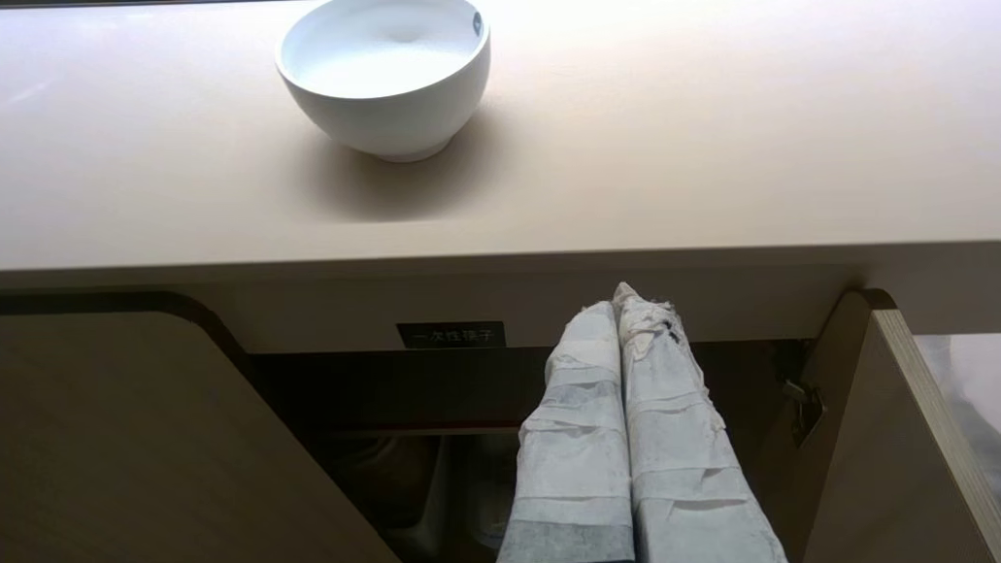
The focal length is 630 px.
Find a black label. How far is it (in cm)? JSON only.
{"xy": [451, 334], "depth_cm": 39.8}
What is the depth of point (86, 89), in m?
0.41
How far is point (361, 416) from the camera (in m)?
0.71
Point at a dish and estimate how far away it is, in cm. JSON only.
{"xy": [385, 73], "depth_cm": 38.4}
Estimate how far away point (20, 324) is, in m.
0.36
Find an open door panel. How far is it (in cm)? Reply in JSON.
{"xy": [915, 504], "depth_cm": 34.0}
